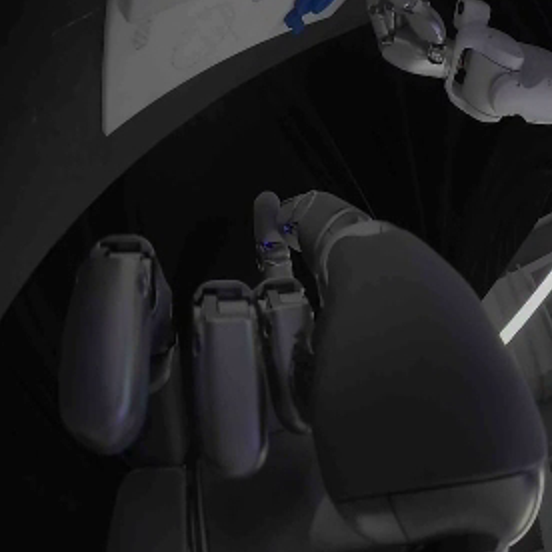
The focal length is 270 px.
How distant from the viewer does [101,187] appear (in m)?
0.27

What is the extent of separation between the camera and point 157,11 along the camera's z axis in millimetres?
110

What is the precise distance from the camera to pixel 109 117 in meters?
0.18

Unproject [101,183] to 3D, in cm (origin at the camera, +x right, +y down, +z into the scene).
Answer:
(-19.8, -7.9, 26.4)

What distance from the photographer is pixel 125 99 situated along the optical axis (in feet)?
0.58

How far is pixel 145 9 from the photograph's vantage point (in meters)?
0.10

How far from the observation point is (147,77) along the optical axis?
7.06 inches

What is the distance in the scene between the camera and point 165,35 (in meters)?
0.15

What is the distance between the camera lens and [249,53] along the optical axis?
30.6cm

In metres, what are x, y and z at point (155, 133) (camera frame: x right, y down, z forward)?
(-0.147, -0.130, 0.288)

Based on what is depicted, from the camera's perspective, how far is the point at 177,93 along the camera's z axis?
0.846ft
